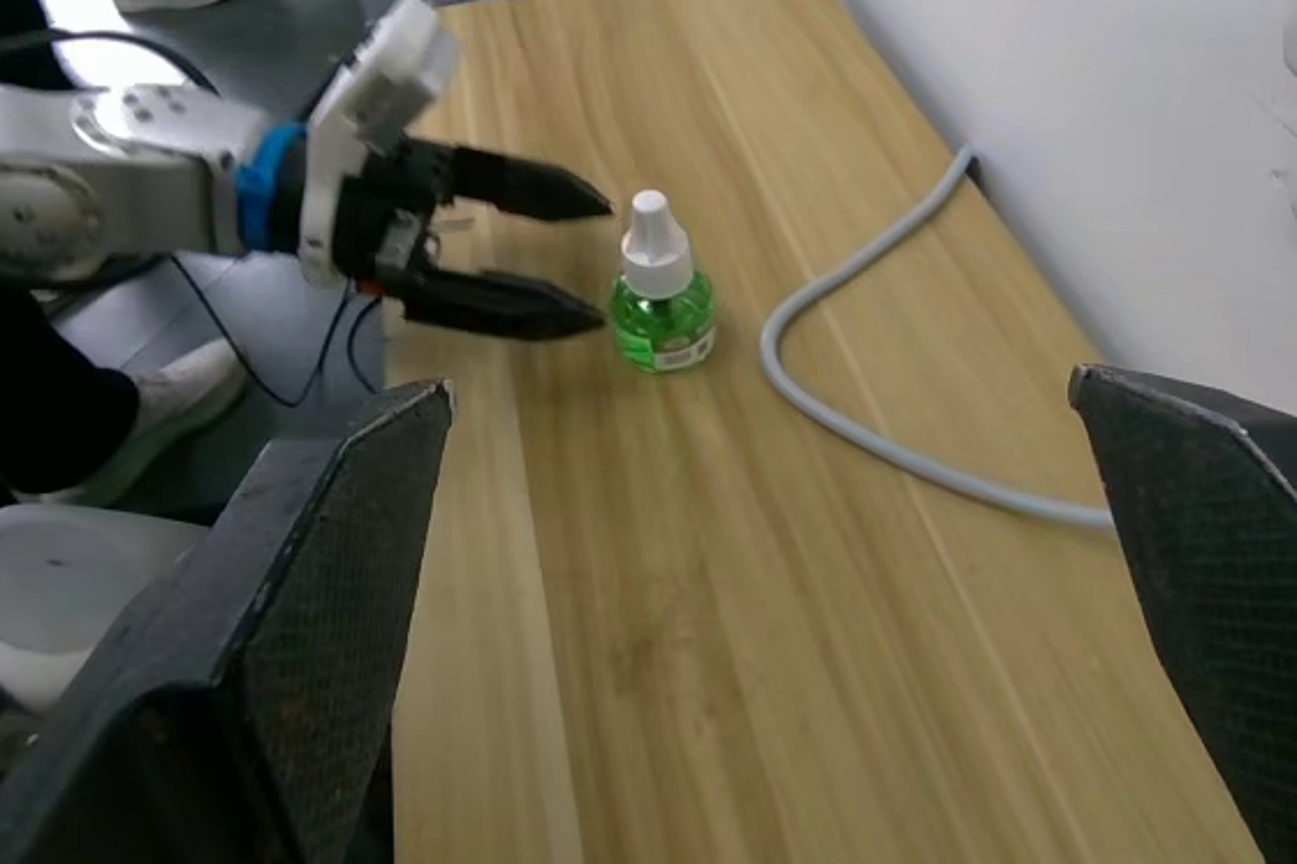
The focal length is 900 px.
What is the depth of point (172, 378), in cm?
117.9
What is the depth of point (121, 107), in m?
0.342
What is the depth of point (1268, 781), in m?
0.071
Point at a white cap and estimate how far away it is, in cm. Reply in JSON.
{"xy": [656, 244], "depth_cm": 35.3}
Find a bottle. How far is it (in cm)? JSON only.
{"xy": [661, 295], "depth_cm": 36.5}
